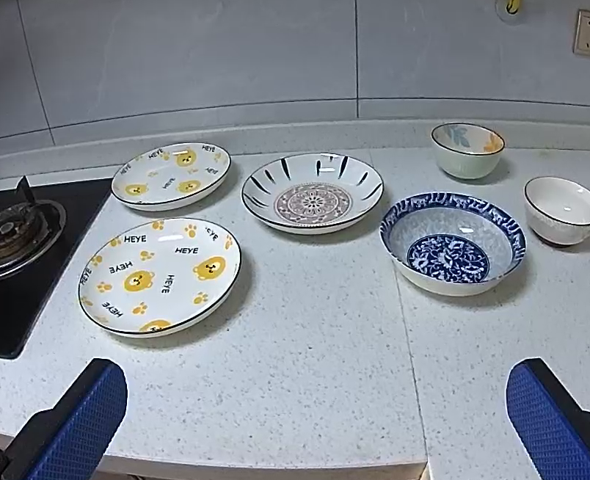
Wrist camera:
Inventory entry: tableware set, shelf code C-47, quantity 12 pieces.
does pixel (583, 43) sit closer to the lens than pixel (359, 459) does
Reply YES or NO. NO
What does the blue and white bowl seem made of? Glazed ceramic
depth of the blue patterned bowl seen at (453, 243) 53.5 cm
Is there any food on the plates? No, they're empty
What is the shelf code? C-47
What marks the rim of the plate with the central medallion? It has short dark stripes spaced around its rim.
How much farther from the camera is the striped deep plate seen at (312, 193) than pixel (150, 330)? 22.3 cm
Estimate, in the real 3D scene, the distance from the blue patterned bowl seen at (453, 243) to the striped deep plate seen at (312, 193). 23.2 cm
